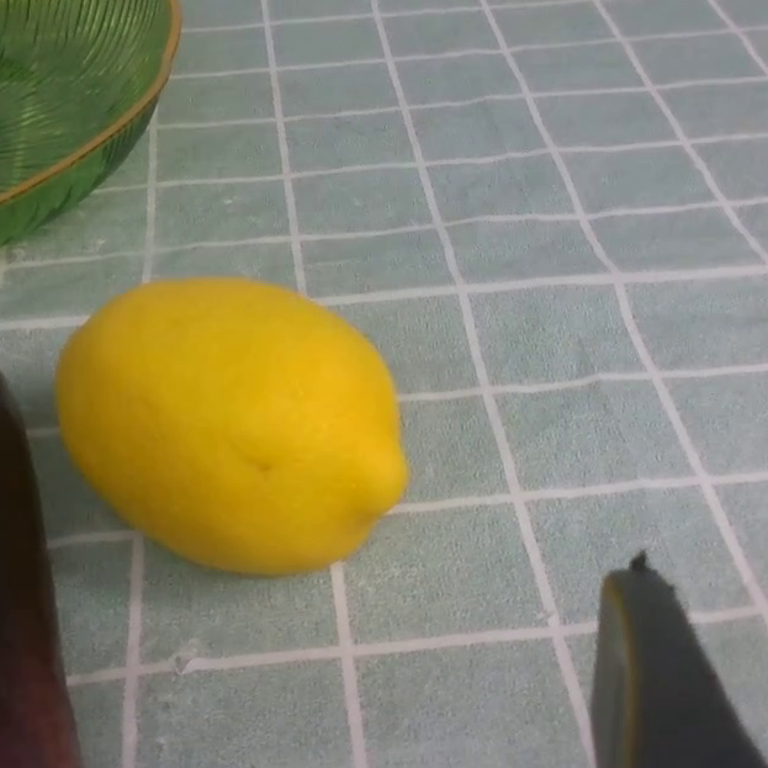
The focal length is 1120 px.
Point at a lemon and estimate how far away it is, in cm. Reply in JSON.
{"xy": [228, 424], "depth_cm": 23.3}
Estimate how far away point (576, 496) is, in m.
0.287
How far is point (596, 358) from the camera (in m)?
0.324
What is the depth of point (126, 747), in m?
0.243
